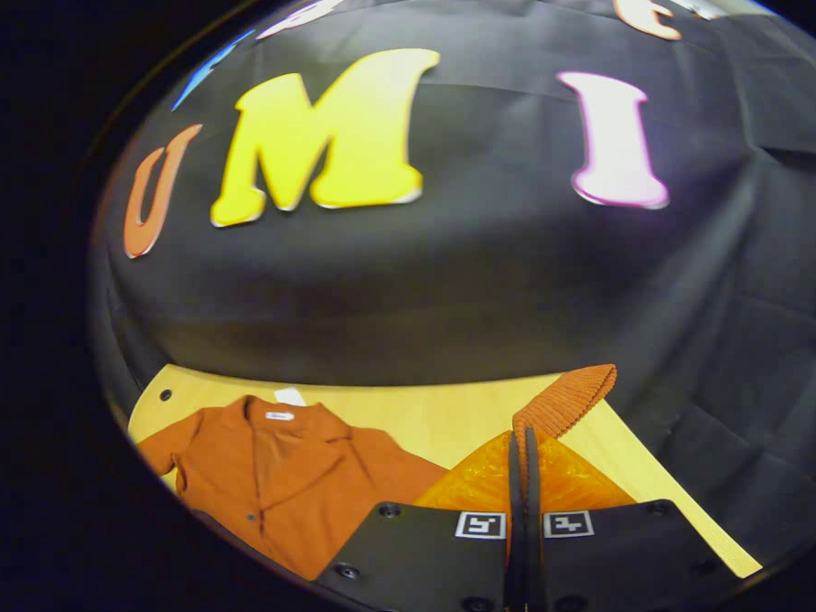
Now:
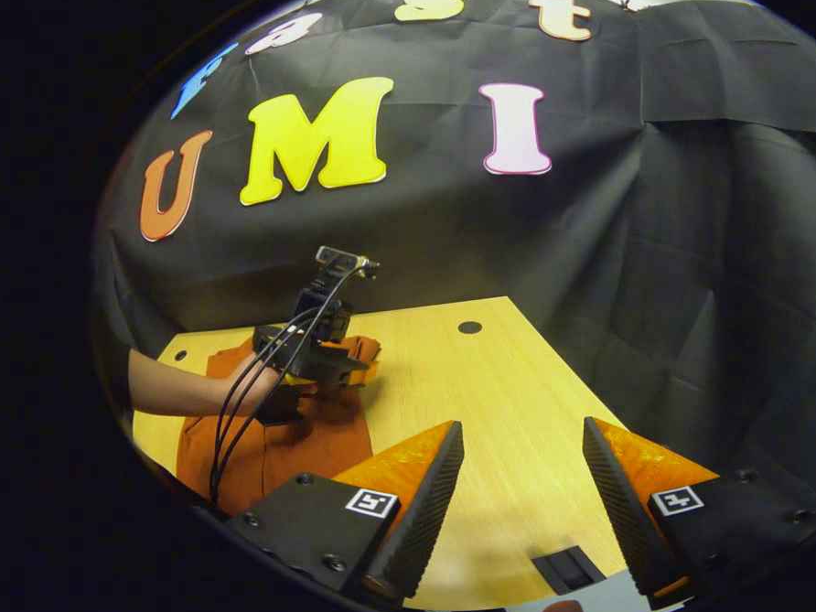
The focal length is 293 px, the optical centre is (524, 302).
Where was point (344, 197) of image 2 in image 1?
[354, 224]
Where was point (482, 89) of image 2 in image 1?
[563, 76]
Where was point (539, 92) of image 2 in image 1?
[639, 92]
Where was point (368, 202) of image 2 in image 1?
[392, 234]
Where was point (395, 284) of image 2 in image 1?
[431, 355]
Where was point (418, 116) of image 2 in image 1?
[473, 105]
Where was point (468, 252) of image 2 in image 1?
[542, 316]
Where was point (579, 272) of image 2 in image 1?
[675, 339]
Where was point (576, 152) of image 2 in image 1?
[692, 179]
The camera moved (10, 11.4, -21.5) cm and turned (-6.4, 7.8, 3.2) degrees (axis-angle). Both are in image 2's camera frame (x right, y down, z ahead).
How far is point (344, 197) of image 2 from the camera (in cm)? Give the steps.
In image 1: (354, 224)
Lens distortion: too large to triangulate
Depth ≈ 50.0 cm
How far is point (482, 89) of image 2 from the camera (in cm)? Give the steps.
In image 1: (563, 76)
Lens distortion: too large to triangulate
Depth ≈ 51.4 cm
